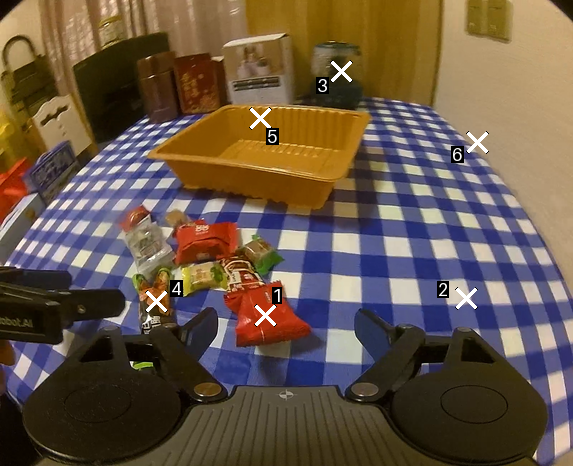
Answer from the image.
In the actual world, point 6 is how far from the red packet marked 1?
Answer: 21.0 inches
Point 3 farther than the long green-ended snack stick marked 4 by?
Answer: 11.1 inches
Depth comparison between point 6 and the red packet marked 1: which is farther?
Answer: Point 6
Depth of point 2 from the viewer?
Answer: 8.3 inches
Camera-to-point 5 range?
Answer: 17.0 inches
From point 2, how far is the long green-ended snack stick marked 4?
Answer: 11.1 inches
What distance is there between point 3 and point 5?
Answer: 9.4 inches
